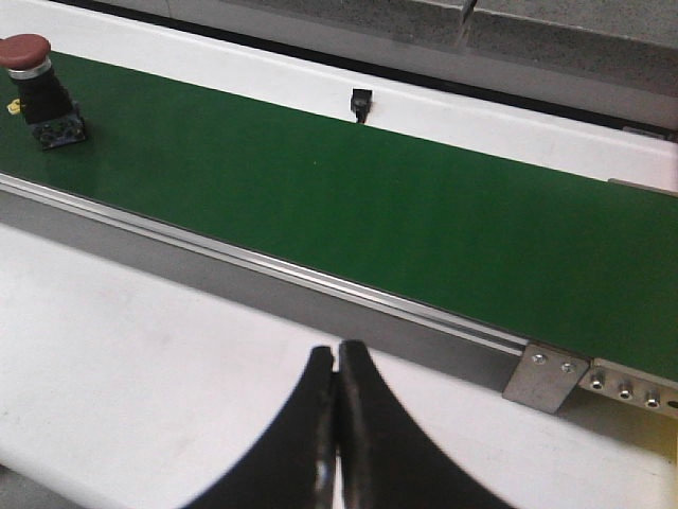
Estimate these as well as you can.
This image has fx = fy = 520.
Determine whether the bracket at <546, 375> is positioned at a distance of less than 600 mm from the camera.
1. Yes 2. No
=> 1
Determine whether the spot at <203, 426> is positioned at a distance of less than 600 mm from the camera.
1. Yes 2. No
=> 1
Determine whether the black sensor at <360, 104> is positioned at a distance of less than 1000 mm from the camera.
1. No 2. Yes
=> 2
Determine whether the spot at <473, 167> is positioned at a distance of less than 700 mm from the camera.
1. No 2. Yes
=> 2
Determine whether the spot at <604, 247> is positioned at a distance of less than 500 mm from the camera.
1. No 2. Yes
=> 2
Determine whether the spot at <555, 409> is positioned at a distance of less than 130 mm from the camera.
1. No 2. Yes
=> 1
